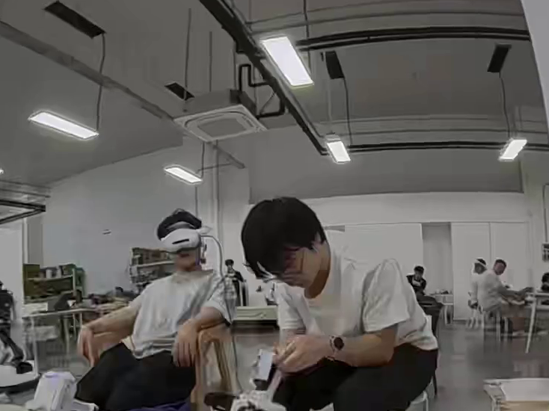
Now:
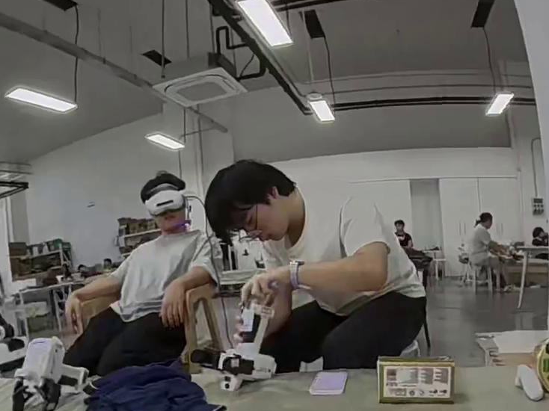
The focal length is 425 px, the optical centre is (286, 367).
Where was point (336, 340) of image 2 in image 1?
[347, 391]
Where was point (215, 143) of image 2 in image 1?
[232, 179]
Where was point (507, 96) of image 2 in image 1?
[521, 142]
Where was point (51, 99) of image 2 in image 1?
[74, 125]
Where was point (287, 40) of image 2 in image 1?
[308, 80]
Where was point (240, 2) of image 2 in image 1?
[264, 41]
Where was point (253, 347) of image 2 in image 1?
[266, 396]
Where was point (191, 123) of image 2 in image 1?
[209, 158]
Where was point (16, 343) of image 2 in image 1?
[24, 366]
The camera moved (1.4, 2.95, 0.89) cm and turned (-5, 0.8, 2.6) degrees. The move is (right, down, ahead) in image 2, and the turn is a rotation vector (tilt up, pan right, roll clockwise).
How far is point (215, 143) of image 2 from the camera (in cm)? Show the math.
In image 1: (232, 179)
Lens distortion: too large to triangulate
Depth ≈ 836.8 cm
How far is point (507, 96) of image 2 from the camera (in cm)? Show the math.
In image 1: (521, 142)
Lens distortion: too large to triangulate
Depth ≈ 588.9 cm
